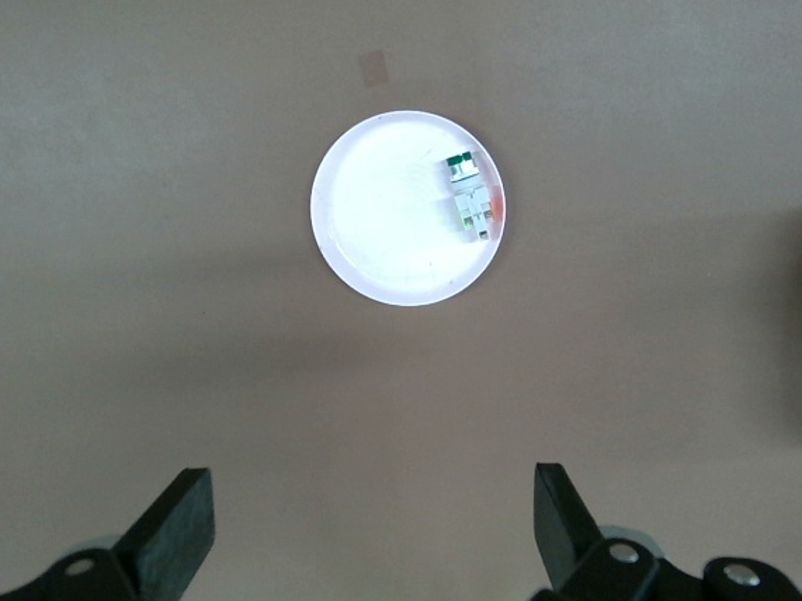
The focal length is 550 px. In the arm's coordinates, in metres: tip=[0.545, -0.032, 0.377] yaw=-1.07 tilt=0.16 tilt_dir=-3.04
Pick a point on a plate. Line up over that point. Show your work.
Plate: pixel (389, 233)
Spot straight below the gripper: (424, 244)
Gap right in the image ≈ -0.034 m
Gap up in the image ≈ 0.012 m
Image right, in the arm's axes = (cos(yaw), sin(yaw)) = (cos(-1.07), sin(-1.07)) = (0.480, -0.877)
Image up, in the arm's axes = (-sin(yaw), cos(yaw)) = (0.877, 0.480)
Move = gap right × image right + gap up × image up = -0.034 × (0.480, -0.877) + 0.012 × (0.877, 0.480) = (-0.006, 0.036) m
New position = tip + move = (0.545, -0.032) + (-0.006, 0.036) = (0.539, 0.004) m
Distance to move = √((-0.006)² + 0.036²) = 0.036 m
Lined up before moving (within 0.02 m)? 0.036 ≥ 0.02, so no
